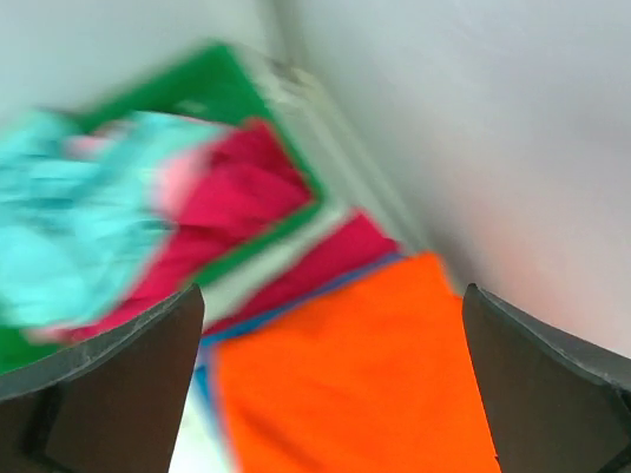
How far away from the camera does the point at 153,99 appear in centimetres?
53.8

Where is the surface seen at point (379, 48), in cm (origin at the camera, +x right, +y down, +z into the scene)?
(5.2, -15.2, 37.1)

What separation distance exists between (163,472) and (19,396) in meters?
0.060

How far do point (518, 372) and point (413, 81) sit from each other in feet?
0.936

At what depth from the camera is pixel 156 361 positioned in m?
0.114

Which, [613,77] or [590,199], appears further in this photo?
[590,199]

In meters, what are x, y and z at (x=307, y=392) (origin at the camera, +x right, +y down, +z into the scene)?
(-0.007, 0.140, 0.416)

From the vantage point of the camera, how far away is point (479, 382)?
0.134 metres

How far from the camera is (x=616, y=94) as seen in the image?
0.571ft

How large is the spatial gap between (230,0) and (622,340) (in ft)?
1.513

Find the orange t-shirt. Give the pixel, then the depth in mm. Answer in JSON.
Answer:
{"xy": [352, 412], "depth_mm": 409}

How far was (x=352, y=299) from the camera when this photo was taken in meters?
0.444

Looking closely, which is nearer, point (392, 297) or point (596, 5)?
point (596, 5)

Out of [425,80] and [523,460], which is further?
[425,80]

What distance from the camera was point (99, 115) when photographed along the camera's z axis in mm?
526

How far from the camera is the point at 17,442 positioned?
0.218 feet

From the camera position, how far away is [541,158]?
0.798 feet

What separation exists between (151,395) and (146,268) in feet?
1.230
